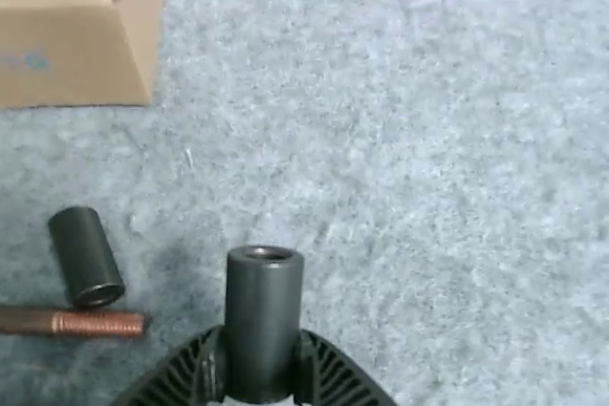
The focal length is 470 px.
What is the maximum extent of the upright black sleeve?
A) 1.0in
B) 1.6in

B) 1.6in

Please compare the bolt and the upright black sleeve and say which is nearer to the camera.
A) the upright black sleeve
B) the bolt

A) the upright black sleeve

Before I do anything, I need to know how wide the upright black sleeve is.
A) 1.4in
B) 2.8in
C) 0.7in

C) 0.7in

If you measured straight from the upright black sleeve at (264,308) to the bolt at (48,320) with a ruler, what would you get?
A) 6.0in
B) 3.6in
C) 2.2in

B) 3.6in

